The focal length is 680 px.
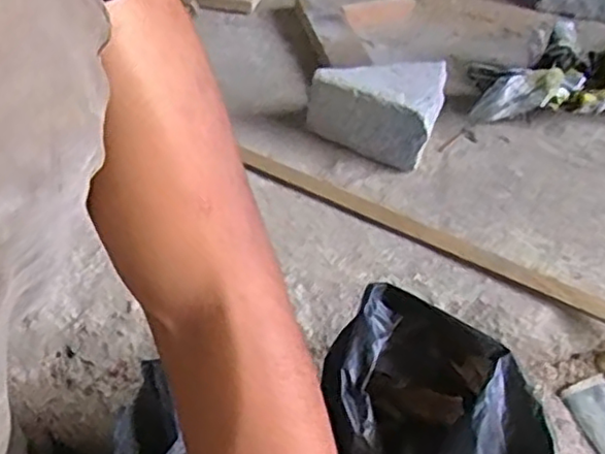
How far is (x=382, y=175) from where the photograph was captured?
700 mm

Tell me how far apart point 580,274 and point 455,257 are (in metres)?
0.112

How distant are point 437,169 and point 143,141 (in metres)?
0.504

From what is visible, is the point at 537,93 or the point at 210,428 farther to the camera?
the point at 537,93

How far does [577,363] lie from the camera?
57.8 centimetres

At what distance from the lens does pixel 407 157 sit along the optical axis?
685 millimetres

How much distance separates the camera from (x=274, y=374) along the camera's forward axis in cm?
29.1

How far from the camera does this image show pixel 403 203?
0.668 meters

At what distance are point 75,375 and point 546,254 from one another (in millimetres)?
428

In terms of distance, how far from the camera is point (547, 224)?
650 mm

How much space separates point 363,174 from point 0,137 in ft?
1.853

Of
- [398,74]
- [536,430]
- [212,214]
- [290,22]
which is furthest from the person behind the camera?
[290,22]

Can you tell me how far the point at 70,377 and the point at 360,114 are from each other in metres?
0.367

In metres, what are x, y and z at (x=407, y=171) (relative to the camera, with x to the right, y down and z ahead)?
(0.105, -0.055, 0.694)

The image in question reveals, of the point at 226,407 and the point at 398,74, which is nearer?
the point at 226,407

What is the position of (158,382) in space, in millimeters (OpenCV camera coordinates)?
(-94, 101, 436)

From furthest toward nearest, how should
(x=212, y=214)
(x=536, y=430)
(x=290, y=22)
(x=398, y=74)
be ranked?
(x=290, y=22) → (x=398, y=74) → (x=536, y=430) → (x=212, y=214)

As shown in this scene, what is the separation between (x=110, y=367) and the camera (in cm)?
55.1

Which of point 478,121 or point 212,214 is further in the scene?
point 478,121

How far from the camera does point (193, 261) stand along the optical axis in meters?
0.276

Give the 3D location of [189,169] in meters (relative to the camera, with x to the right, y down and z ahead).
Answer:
(-0.044, -0.022, 0.261)

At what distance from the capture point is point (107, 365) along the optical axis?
0.551 meters

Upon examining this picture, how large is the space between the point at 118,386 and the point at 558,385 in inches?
14.25
